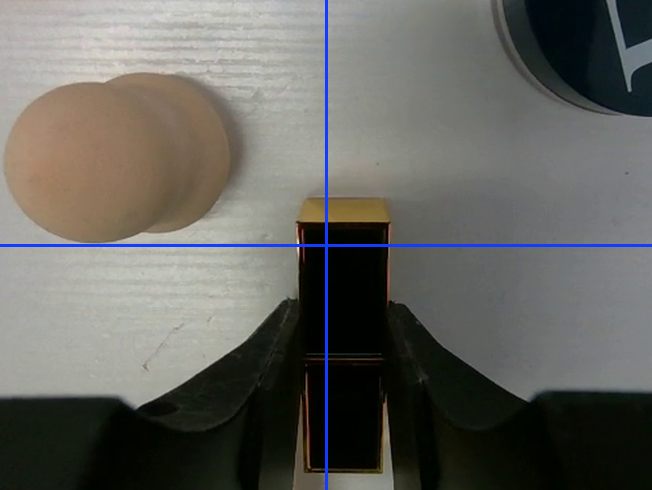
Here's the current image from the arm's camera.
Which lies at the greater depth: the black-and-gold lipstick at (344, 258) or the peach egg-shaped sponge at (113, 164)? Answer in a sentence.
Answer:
Of the black-and-gold lipstick at (344, 258) and the peach egg-shaped sponge at (113, 164), the one with the larger depth is the black-and-gold lipstick.
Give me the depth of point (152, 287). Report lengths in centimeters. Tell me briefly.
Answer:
The picture puts point (152, 287) at a depth of 15.4cm.
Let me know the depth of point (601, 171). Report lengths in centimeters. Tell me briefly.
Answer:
The depth of point (601, 171) is 13.7cm.
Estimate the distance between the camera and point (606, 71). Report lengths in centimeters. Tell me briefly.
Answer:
The camera depth at point (606, 71) is 10.7cm.
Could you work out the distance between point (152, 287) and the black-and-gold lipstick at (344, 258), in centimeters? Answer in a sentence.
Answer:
The distance of point (152, 287) from the black-and-gold lipstick at (344, 258) is about 6.2cm.
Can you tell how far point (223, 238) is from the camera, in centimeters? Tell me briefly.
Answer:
The estimated depth of point (223, 238) from the camera is 14.8cm.
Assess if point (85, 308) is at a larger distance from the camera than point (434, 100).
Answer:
Yes
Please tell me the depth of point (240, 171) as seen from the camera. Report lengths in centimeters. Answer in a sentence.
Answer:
The distance between the camera and point (240, 171) comes out to 14.2cm.
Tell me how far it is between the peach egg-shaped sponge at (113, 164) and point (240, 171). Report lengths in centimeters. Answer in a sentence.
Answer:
The distance from the peach egg-shaped sponge at (113, 164) to point (240, 171) is 4.9cm.
